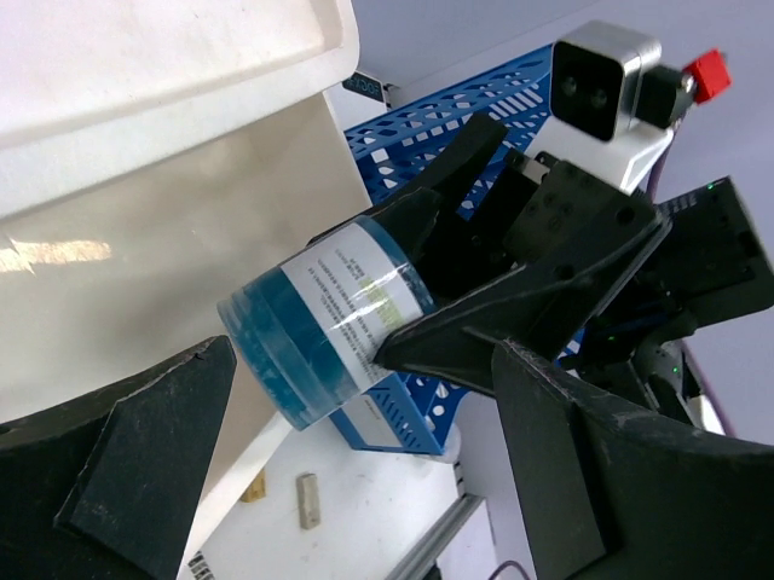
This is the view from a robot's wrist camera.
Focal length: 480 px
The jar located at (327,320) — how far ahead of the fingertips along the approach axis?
~1.9 cm
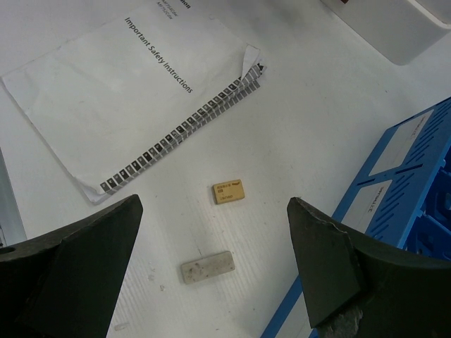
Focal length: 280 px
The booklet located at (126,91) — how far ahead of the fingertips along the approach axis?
~19.6 cm
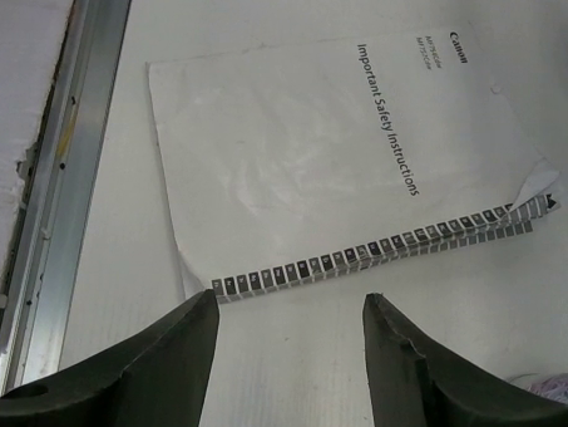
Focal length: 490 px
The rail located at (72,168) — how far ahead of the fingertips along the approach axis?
~17.1 cm
